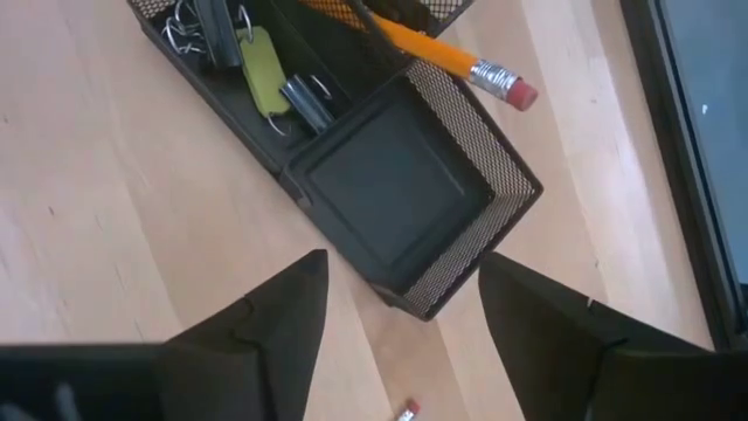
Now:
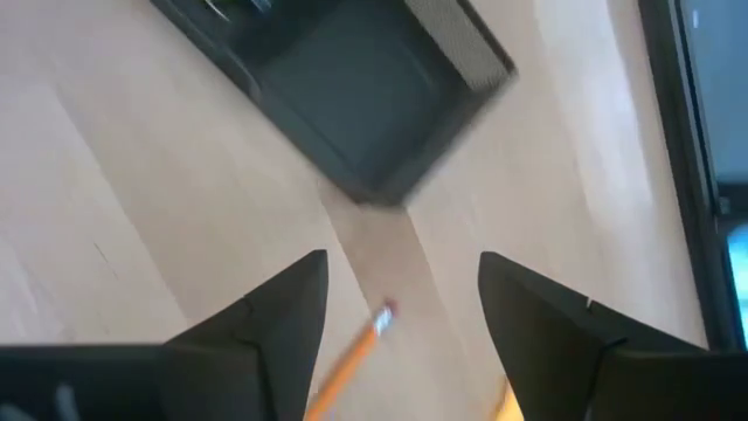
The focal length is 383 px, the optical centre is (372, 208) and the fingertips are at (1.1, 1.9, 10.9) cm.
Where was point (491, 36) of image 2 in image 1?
[521, 161]
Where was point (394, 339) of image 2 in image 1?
out of view
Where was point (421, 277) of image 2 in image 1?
[446, 384]
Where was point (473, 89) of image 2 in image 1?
[503, 203]
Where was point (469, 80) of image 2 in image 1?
[499, 195]
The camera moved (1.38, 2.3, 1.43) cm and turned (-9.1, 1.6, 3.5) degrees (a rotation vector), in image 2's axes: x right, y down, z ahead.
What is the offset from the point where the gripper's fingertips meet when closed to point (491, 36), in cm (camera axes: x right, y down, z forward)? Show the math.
Same point in image 1: (521, 161)
Lens distortion: small
Corrected for the turn = (521, 161) rotated by (9.1, -1.6, -3.5) degrees = (509, 89)
Disparity in y = 89 - 36 = 53 px
Pixels from centre = 89 - 208 = -119 px
Depth = (focal length * move down - pixels from centre * move ahead) / disparity = (383 * 2.3 - (-119) * 1.43) / 53 = (880.9 - (-170.17)) / 53 = 1051.07 / 53 = 19.8 cm
Right of the camera = (x - centre x) * depth / focal length = (491 - 372) * 19.8 / 383 = 6.2 cm
Down from the camera = (y - centre y) * depth / focal length = (36 - 208) * 19.8 / 383 = -8.9 cm
From the fingertips = (right, down, depth) - fingertips = (6.2, -8.9, 19.8) - (1.1, 1.9, 10.9) = (5.1, -10.8, 8.9) cm
Between the fingers? no
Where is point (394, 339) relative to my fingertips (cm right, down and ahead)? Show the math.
Same point in image 1: out of view, so can't triangulate
Depth: about 24.3 cm
Right of the camera = (x - centre x) * depth / focal length = (394 - 372) * 24.3 / 383 = 1.4 cm
Down from the camera = (y - centre y) * depth / focal length = (339 - 208) * 24.3 / 383 = 8.3 cm
From the fingertips = (right, down, depth) - fingertips = (1.4, 8.3, 24.3) - (1.1, 1.9, 10.9) = (0.3, 6.4, 13.4) cm
Between the fingers? no
